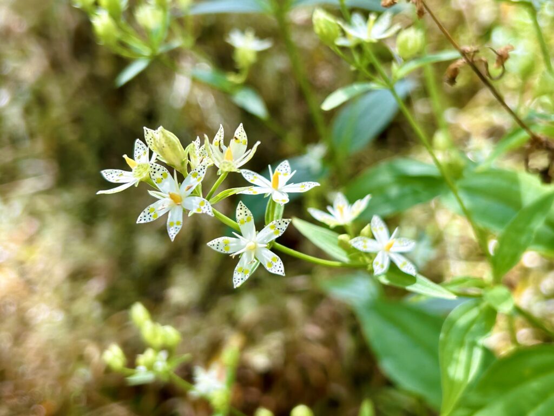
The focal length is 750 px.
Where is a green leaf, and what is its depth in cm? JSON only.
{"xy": [405, 345], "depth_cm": 29.2}
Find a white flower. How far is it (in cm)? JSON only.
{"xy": [251, 246], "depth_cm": 19.6}
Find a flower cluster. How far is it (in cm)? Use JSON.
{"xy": [270, 186], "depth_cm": 20.1}
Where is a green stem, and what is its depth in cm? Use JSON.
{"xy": [430, 151], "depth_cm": 22.0}
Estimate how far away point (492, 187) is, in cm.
26.6
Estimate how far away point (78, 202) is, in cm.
38.0
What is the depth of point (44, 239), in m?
0.365
